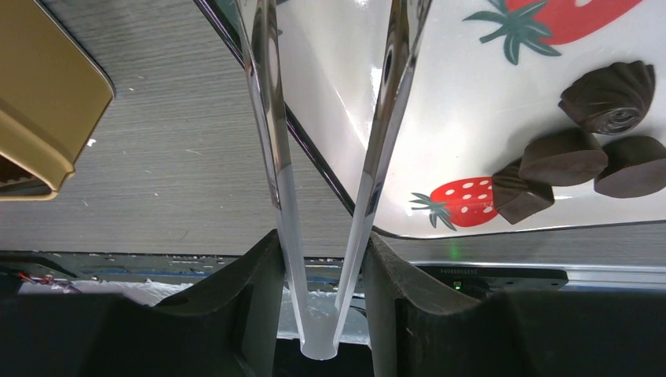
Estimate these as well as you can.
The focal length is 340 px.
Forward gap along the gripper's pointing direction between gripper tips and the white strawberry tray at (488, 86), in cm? That'd be 4.2 centimetres.
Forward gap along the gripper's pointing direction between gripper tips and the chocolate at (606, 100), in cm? That'd be 2.6 centimetres.
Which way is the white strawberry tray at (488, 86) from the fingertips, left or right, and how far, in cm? 7.0 centimetres right or so.
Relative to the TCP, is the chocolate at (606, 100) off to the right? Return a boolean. true
